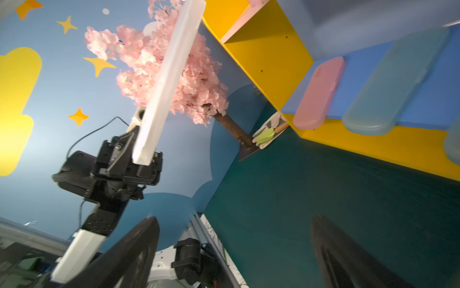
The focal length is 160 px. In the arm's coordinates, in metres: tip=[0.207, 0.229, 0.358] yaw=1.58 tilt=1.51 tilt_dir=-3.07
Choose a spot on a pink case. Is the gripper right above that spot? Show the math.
Pink case: at (313, 107)
Going straight down, the gripper lands: below the picture
Error right in the picture ≈ 0.104 m
Error up in the picture ≈ 0.313 m
Picture right, in the arm's axes = (cos(yaw), sin(yaw)) = (cos(1.58), sin(1.58)) = (-0.009, 1.000)
Picture up, in the arm's axes = (-sin(yaw), cos(yaw)) = (-1.000, -0.009)
Move = error right × picture right + error up × picture up = 0.104 × (-0.009, 1.000) + 0.313 × (-1.000, -0.009) = (-0.314, 0.101) m
Goal = tip + move = (0.207, 0.229) + (-0.314, 0.101) = (-0.107, 0.330) m
Length of the move = √((-0.314)² + 0.101²) = 0.330 m
Lined up (within 0.02 m)? 0.330 ≥ 0.02, so no
